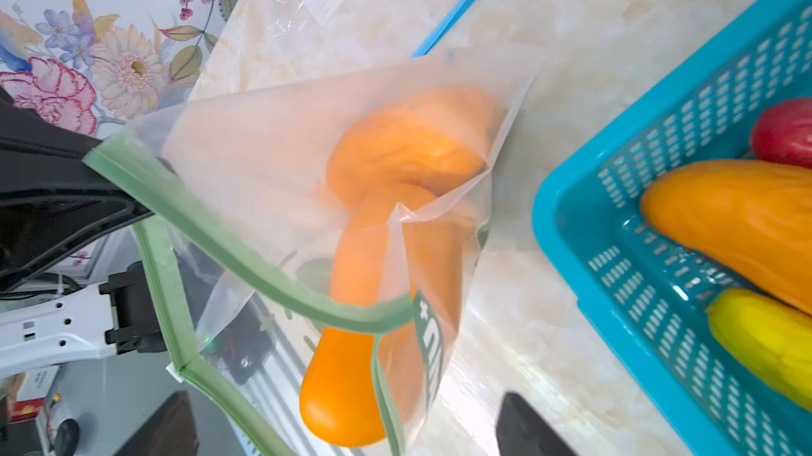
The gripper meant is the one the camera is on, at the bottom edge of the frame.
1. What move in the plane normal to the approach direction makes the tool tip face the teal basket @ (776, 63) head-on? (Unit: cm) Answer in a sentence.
The in-plane displacement between the gripper axis and the teal basket amounts to 23.9 centimeters to the right and 4.8 centimeters up.
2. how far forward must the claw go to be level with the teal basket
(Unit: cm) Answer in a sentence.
The axial distance from the jaws to the teal basket is 17.3 centimeters.
